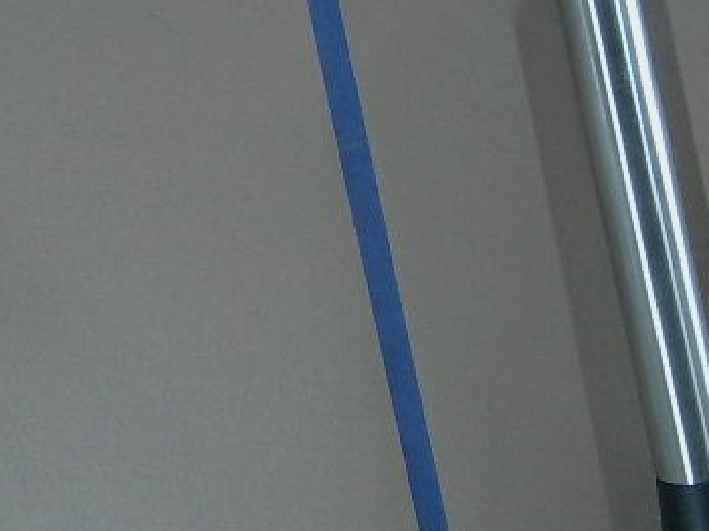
Question: If you measured straight from the spot at pixel 469,515 to the spot at pixel 227,410 with a ruler, what would you get? Reply in plain English.
Answer: As the crow flies, the spot at pixel 469,515 to the spot at pixel 227,410 is 8.8 cm.

Question: Please tell me the depth of the spot at pixel 227,410 as seen from the camera. Reply in plain English.
Answer: Judging by eye, the spot at pixel 227,410 is 31.0 cm from the camera.

Question: How far from the camera would you say the spot at pixel 439,273 is? Reply in plain English.
Answer: Relative to the camera, the spot at pixel 439,273 sits at a depth of 30.4 cm.

Question: More than 70 cm between the camera and the spot at pixel 140,152?
Answer: No.

Question: How far off is the spot at pixel 338,99 from whoever took this picture? Reply in plain English.
Answer: From the lens, the spot at pixel 338,99 is about 29.9 cm away.

Question: depth from camera for the spot at pixel 469,515
Reply in plain English.
Answer: From where the picture was taken, the spot at pixel 469,515 is about 31.2 cm away.

Question: How far is the spot at pixel 207,457 to the spot at pixel 439,273? Reply in plain English.
Answer: Taking depth into account, the spot at pixel 207,457 and the spot at pixel 439,273 are 9.8 cm apart.

Question: At what distance from the camera does the spot at pixel 425,469 appear? Reply in plain English.
Answer: Looking through the camera, the spot at pixel 425,469 is about 31.1 cm away.

